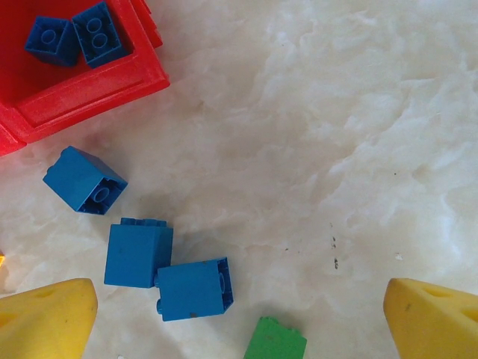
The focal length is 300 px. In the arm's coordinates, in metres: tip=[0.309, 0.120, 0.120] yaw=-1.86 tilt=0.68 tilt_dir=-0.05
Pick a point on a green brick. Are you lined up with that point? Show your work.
Green brick: pixel (272, 342)
Where the gripper would land, going straight down: (271, 266)
Error right in the image ≈ 0.001 m
Error up in the image ≈ -0.042 m
Image right, in the arm's axes = (cos(yaw), sin(yaw)) = (cos(-1.86), sin(-1.86)) = (-0.285, -0.958)
Image up, in the arm's axes = (-sin(yaw), cos(yaw)) = (0.958, -0.285)
Move = error right × image right + error up × image up = 0.001 × (-0.285, -0.958) + (-0.042) × (0.958, -0.285) = (-0.041, 0.011) m
Goal = tip + move = (0.309, 0.120) + (-0.041, 0.011) = (0.268, 0.131) m
Length of the move = √((-0.041)² + 0.011²) = 0.042 m
Lined up (within 0.02 m)? 0.042 ≥ 0.02, so no
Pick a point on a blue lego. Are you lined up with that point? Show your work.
Blue lego: pixel (80, 179)
Where the gripper would land, going straight down: (271, 266)
Error right in the image ≈ -0.127 m
Error up in the image ≈ 0.060 m
Image right, in the arm's axes = (cos(yaw), sin(yaw)) = (cos(-1.86), sin(-1.86)) = (-0.285, -0.958)
Image up, in the arm's axes = (-sin(yaw), cos(yaw)) = (0.958, -0.285)
Move = error right × image right + error up × image up = -0.127 × (-0.285, -0.958) + 0.060 × (0.958, -0.285) = (0.094, 0.105) m
Goal = tip + move = (0.309, 0.120) + (0.094, 0.105) = (0.403, 0.225) m
Length of the move = √(0.094² + 0.105²) = 0.141 m
Lined up (within 0.02 m)? 0.141 ≥ 0.02, so no
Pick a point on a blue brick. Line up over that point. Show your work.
Blue brick: pixel (195, 289)
Where the gripper would land, going straight down: (271, 266)
Error right in the image ≈ -0.044 m
Error up in the image ≈ -0.011 m
Image right, in the arm's axes = (cos(yaw), sin(yaw)) = (cos(-1.86), sin(-1.86)) = (-0.285, -0.958)
Image up, in the arm's axes = (-sin(yaw), cos(yaw)) = (0.958, -0.285)
Move = error right × image right + error up × image up = -0.044 × (-0.285, -0.958) + (-0.011) × (0.958, -0.285) = (0.002, 0.045) m
Goal = tip + move = (0.309, 0.120) + (0.002, 0.045) = (0.311, 0.165) m
Length of the move = √(0.002² + 0.045²) = 0.045 m
Lined up to begin with (within 0.02 m)? 0.045 ≥ 0.02, so no
